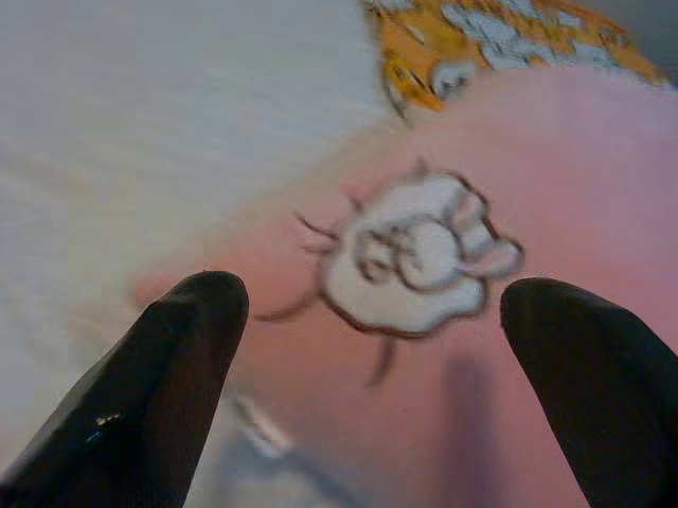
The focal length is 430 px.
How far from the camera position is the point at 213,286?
94mm

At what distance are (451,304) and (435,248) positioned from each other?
25mm

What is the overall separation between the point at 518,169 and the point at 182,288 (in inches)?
6.54

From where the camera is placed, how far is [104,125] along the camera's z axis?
0.324 metres

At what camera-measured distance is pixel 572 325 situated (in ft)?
0.260

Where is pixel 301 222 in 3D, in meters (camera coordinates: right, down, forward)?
(-0.021, -0.016, 0.216)

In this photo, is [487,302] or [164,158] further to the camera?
[164,158]

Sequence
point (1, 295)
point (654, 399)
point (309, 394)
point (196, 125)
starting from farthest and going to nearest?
point (196, 125) → point (1, 295) → point (309, 394) → point (654, 399)

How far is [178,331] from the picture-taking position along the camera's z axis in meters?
0.070

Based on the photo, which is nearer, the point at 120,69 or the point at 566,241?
the point at 566,241

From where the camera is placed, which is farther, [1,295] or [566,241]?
[1,295]

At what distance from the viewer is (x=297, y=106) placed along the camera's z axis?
0.418m

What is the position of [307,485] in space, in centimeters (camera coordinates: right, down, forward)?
(-1.7, 11.0, 20.5)

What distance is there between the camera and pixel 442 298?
0.160 meters

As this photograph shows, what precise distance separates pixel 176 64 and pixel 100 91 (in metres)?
0.084

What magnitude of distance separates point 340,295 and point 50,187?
22.2 centimetres

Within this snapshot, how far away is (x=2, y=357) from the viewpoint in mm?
203

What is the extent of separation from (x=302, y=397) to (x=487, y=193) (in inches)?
4.55

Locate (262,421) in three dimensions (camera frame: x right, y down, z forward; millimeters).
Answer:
(-32, 67, 172)

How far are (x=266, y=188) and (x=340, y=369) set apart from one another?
20.7 cm

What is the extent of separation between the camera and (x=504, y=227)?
6.94 inches

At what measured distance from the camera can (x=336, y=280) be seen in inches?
6.71

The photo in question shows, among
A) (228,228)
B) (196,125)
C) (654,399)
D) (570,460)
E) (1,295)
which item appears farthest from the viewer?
(196,125)
